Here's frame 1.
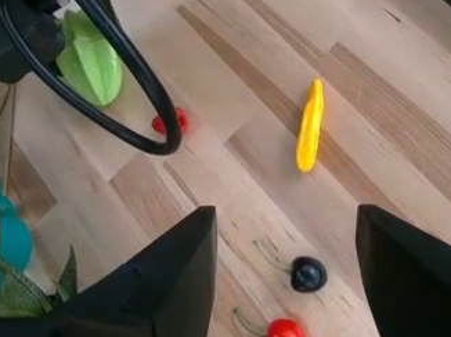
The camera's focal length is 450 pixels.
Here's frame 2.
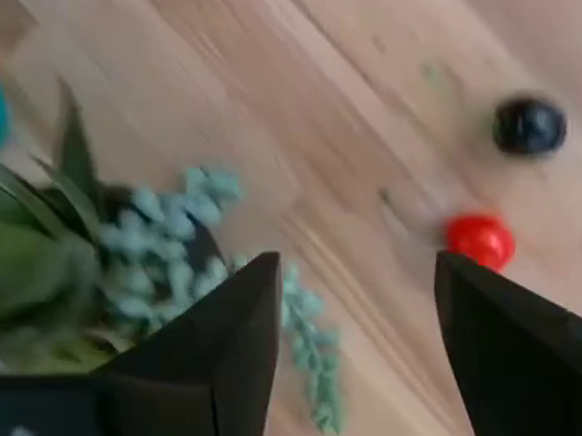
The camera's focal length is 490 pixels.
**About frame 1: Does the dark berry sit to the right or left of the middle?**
Right.

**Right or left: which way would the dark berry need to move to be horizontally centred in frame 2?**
Left.

